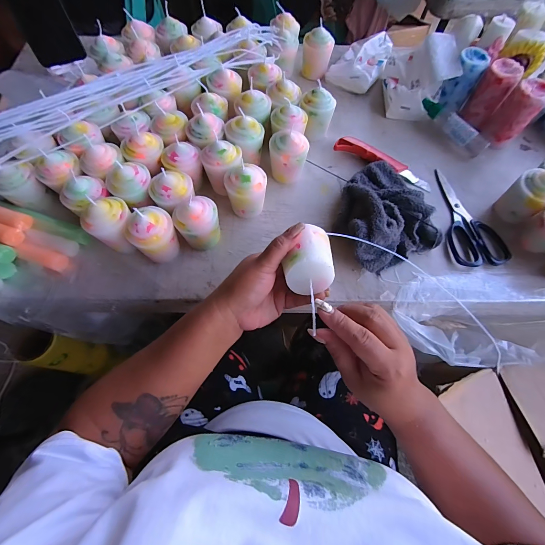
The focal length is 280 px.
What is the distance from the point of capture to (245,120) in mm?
402

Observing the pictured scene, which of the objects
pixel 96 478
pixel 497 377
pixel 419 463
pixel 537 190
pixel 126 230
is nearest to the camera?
pixel 96 478

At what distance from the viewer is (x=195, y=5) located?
5.347ft

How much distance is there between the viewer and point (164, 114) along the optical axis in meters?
0.414

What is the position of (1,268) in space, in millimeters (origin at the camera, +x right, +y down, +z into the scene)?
(-349, -5, 359)

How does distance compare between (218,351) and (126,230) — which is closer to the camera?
(218,351)

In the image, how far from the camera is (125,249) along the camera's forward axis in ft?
1.223

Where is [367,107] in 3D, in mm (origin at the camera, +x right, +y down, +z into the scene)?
(184, -317, 538)

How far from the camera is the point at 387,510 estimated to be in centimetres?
20.0

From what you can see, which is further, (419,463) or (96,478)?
(419,463)

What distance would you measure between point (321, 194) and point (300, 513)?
1.286 feet

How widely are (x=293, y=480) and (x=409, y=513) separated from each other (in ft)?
0.279

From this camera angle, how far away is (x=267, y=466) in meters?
0.220

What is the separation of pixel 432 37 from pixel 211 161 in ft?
1.480

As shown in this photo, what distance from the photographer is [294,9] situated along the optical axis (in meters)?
1.090

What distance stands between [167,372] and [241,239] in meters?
0.207

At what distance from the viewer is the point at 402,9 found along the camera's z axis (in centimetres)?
88.2

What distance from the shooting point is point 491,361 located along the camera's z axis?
17.03 inches

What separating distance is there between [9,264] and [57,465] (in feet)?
0.910

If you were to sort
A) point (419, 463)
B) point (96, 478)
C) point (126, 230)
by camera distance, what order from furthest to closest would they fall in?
point (126, 230) → point (419, 463) → point (96, 478)

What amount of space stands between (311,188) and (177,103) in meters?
0.265

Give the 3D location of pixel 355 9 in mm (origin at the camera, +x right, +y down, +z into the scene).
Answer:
(327, -1037, 1102)
